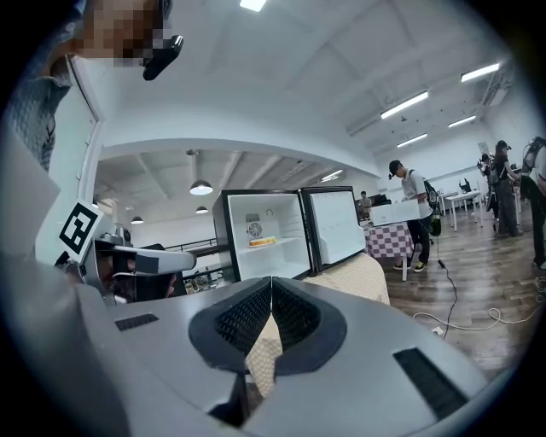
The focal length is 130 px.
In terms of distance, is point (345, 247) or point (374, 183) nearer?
point (345, 247)

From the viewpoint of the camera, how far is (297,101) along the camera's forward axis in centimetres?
222.9

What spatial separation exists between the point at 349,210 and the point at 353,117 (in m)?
3.838

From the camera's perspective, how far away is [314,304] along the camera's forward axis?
0.064 meters

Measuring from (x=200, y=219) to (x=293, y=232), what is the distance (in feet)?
17.643

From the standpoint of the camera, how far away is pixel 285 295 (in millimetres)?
88

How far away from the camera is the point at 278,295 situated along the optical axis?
9.5 cm

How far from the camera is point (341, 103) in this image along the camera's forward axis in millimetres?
2330

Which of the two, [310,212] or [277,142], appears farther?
[277,142]

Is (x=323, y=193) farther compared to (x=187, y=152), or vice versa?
(x=187, y=152)

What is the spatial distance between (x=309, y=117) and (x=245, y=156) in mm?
2210

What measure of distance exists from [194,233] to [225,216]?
5.388 m

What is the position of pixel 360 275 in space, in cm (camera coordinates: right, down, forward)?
(41.5, 28.4, 51.3)

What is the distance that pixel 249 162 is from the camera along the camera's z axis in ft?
13.599

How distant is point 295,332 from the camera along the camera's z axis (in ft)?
0.233

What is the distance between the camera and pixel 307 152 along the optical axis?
2063 millimetres

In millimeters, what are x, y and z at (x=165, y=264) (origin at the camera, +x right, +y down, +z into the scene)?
(-130, 59, 124)
